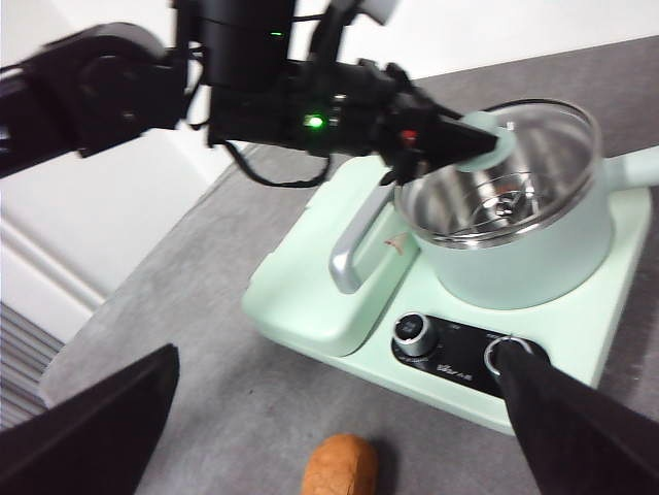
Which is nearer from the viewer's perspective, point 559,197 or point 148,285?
point 559,197

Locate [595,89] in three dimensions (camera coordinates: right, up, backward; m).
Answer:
(0.331, 0.202, -0.600)

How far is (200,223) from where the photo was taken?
933mm

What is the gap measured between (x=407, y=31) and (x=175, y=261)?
23.20 inches

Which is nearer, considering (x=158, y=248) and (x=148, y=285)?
(x=148, y=285)

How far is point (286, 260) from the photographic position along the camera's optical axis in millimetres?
540

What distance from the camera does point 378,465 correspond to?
41.0 centimetres

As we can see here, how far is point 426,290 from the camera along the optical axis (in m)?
0.446

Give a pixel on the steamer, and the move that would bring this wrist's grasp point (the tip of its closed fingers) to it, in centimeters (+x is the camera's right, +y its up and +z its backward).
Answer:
[515, 259], offset (12.9, 2.0, -21.8)

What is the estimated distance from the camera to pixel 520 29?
0.703 meters

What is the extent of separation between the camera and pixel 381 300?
44.8 cm

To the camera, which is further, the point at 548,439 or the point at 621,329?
the point at 621,329

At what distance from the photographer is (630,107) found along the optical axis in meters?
0.547

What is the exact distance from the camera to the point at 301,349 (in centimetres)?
48.3

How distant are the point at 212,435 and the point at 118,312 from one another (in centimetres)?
41.9

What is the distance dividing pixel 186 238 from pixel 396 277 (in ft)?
1.909

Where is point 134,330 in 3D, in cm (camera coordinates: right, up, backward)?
(-34.0, -14.1, -77.9)

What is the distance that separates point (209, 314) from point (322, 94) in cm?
47.8
